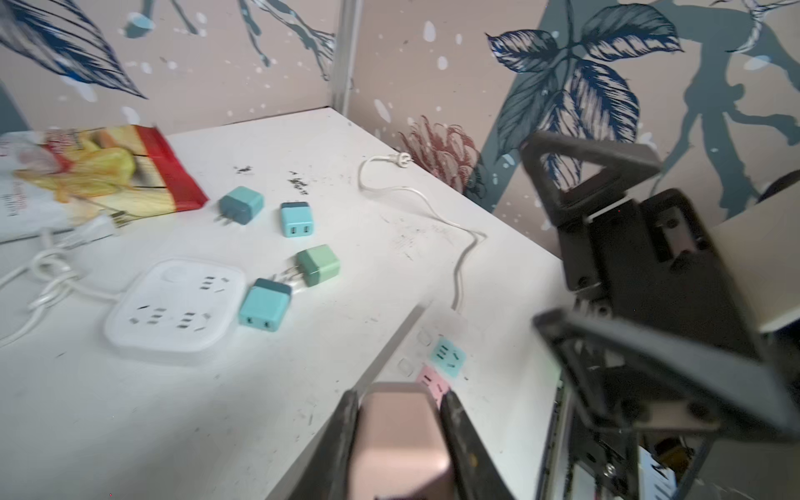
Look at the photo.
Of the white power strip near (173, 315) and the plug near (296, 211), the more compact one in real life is the plug.
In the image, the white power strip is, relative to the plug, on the left.
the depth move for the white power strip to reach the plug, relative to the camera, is farther
